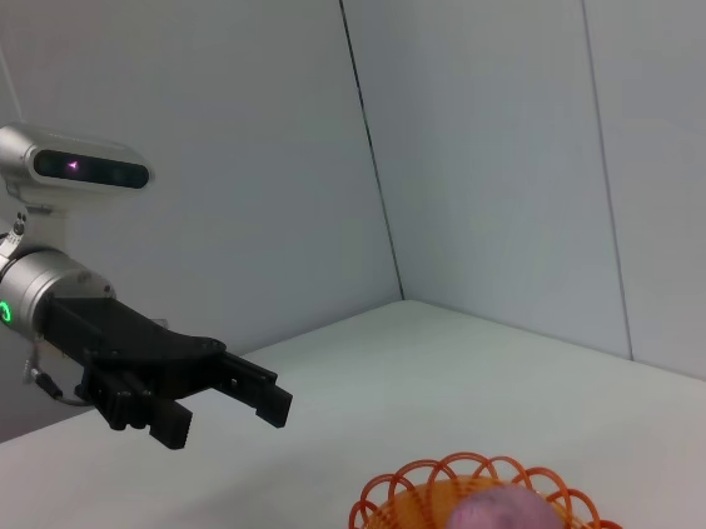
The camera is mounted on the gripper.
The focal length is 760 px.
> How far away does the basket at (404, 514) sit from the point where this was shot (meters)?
approximately 0.467 meters
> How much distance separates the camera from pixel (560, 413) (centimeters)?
approximately 61.8 centimeters
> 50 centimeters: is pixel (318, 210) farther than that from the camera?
yes
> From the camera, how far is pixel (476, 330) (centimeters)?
approximately 85.3 centimeters
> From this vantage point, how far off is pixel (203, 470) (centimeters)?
approximately 66.1 centimeters
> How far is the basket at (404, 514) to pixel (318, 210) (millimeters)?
approximately 572 millimeters
